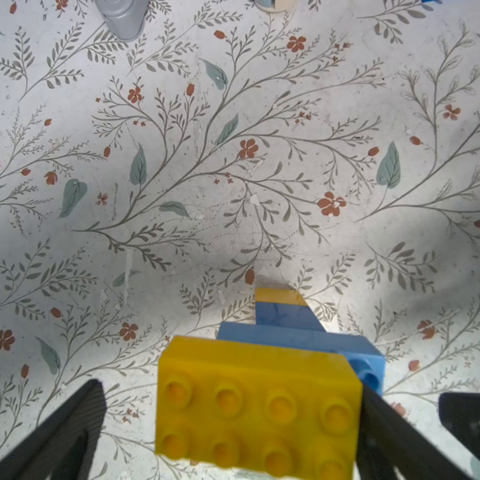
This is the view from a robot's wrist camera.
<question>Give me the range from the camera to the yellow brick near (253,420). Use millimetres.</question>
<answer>Roughly 79 mm from the viewpoint.</answer>
